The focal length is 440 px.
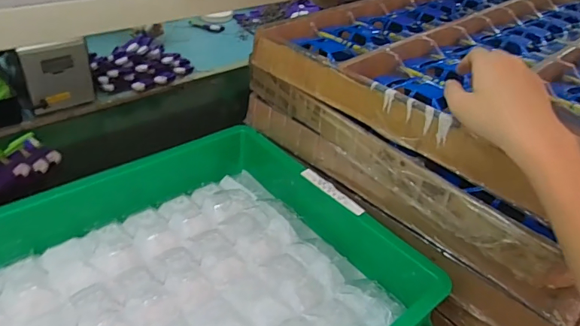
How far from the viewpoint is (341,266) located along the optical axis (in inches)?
20.91

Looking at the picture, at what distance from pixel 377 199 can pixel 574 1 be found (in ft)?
2.035

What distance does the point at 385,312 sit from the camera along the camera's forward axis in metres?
0.469

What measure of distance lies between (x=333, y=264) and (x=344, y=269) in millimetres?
18

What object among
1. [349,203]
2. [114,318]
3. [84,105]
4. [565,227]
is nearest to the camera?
[565,227]

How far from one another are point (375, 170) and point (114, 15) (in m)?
0.383

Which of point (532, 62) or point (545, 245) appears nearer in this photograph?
point (545, 245)

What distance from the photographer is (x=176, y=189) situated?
2.088 feet

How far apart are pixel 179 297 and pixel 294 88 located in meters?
0.273

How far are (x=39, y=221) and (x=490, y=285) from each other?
50.3cm

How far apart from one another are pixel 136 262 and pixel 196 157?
165 mm

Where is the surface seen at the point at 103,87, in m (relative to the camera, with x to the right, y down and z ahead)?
(-0.422, -0.174, 1.013)

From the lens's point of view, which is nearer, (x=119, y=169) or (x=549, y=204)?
(x=549, y=204)

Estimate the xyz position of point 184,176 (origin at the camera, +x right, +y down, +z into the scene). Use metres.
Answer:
(-0.147, 0.017, 0.635)

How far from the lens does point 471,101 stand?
33.8 cm

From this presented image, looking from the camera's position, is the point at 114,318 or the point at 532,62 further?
the point at 532,62

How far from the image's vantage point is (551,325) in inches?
16.43

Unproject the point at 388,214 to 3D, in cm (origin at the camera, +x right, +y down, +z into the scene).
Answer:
(11.5, 5.9, 52.0)

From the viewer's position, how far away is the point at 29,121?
925mm

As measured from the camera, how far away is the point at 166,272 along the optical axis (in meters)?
0.503

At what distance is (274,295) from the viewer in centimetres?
49.0

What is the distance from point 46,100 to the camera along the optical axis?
0.918m

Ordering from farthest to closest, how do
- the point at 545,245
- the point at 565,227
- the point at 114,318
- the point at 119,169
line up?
the point at 119,169 > the point at 114,318 > the point at 545,245 > the point at 565,227
